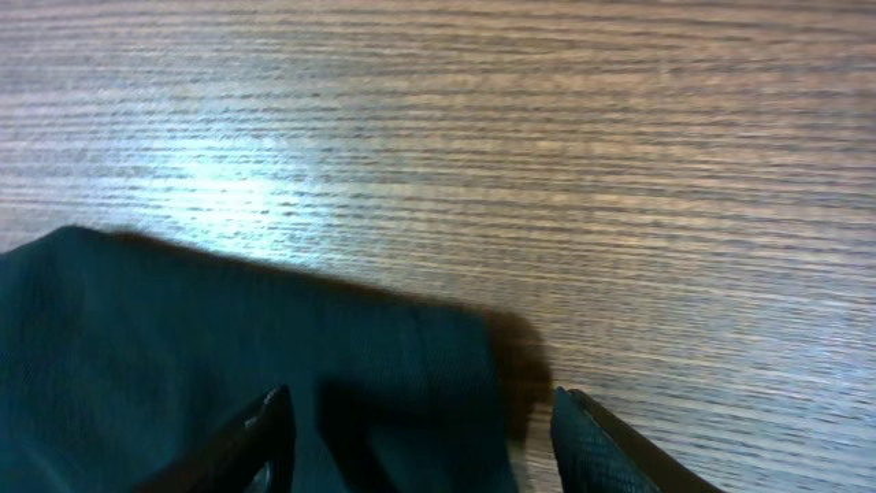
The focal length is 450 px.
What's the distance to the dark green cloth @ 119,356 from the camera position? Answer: Approx. 4.8 inches
